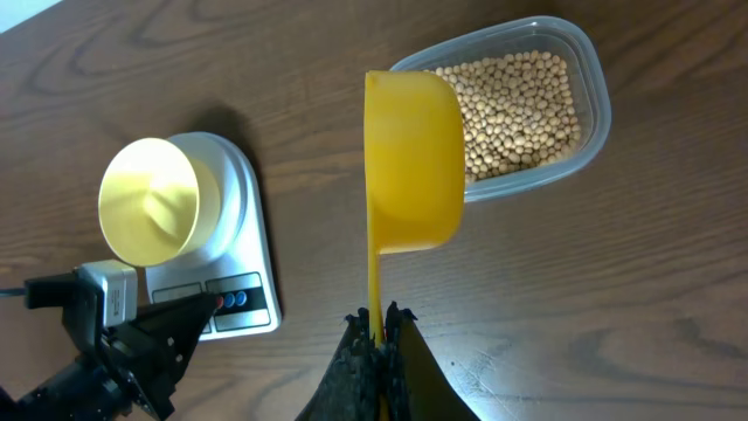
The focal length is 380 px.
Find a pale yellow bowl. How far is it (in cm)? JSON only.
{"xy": [159, 197], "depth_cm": 39.6}
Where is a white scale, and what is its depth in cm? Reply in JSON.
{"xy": [227, 269], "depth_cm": 38.8}
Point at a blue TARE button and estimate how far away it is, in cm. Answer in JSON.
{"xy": [229, 298], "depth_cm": 38.9}
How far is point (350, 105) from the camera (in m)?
0.38
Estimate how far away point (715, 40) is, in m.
0.30
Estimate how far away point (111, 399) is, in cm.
28.5
